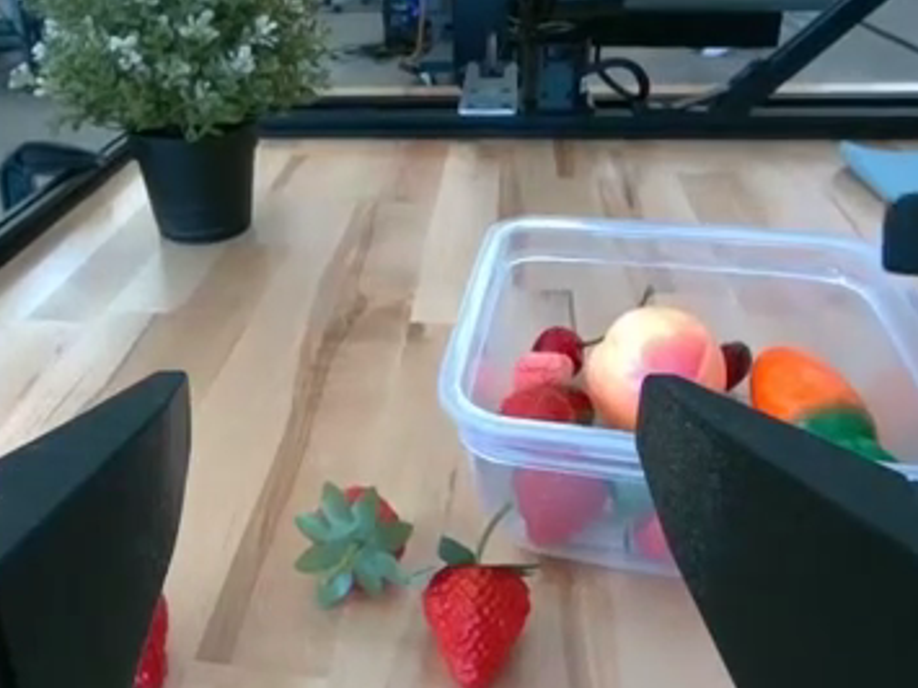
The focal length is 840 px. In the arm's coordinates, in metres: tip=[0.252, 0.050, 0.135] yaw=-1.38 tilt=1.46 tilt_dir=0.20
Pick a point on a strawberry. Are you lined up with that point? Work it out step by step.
Strawberry: pixel (474, 601)
Going straight down, the gripper lands: below the image
Gap right in the image ~ 0.021 m
Gap up in the image ~ 0.094 m
Image right, in the arm's axes = (cos(yaw), sin(yaw)) = (cos(-1.38), sin(-1.38)) = (0.190, -0.982)
Image up, in the arm's axes = (-sin(yaw), cos(yaw)) = (0.982, 0.190)
Move = gap right * image right + gap up * image up = 0.021 * (0.190, -0.982) + 0.094 * (0.982, 0.190) = (0.096, -0.003) m
New position = tip + move = (0.252, 0.050) + (0.096, -0.003) = (0.348, 0.047) m
Length of the move = sqrt(0.096**2 + (-0.003)**2) = 0.096 m
Lined up (within 0.02 m)? 0.096 >= 0.02, so no
